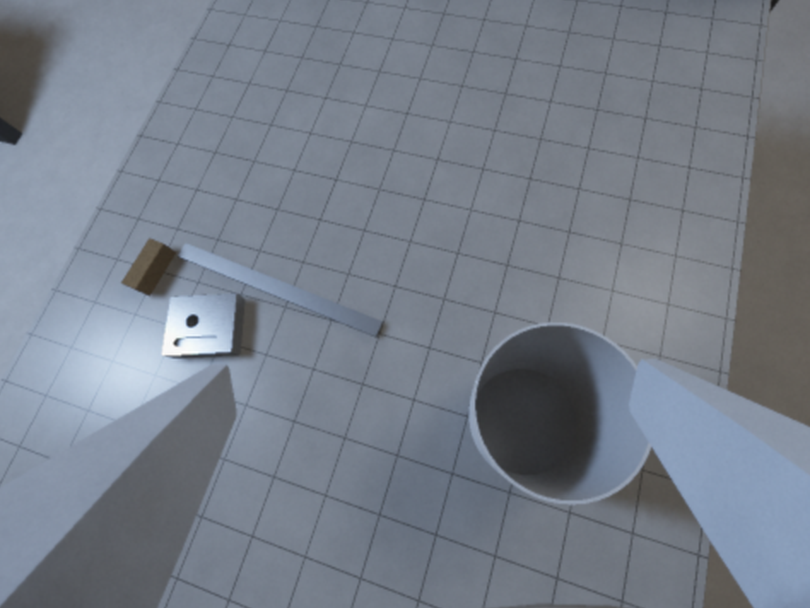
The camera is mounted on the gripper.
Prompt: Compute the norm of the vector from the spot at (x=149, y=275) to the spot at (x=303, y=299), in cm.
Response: 17.2 cm.

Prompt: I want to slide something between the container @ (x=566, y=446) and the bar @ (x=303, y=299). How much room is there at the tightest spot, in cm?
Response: 11.2 cm.

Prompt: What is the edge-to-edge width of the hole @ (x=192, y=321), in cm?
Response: 1.5 cm.

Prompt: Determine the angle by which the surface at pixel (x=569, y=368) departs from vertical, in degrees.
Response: 1 deg.

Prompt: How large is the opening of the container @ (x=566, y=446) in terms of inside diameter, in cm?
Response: 10.2 cm.

